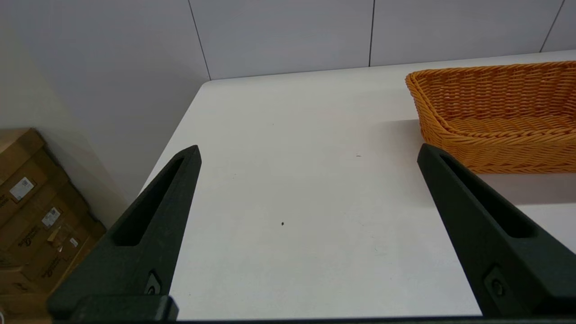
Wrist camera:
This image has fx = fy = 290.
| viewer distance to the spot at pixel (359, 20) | 25.3 in |
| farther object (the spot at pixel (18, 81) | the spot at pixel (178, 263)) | The spot at pixel (18, 81) |
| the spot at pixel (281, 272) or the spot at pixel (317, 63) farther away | The spot at pixel (317, 63) |
